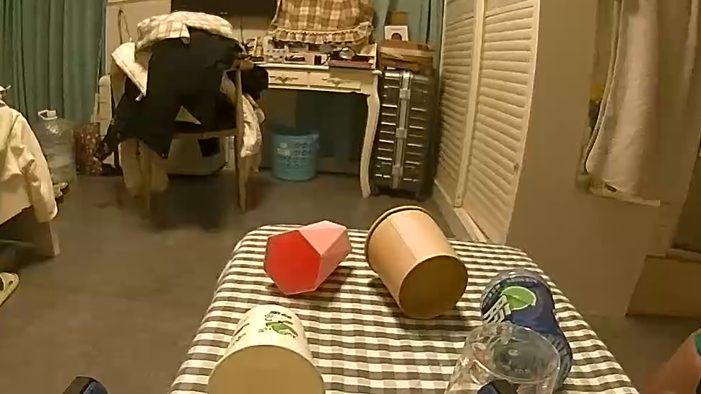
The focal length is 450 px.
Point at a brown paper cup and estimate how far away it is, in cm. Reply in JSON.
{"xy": [409, 252], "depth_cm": 40.0}
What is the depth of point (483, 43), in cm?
170.9
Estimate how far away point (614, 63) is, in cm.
100.6
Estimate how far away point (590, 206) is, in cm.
120.3
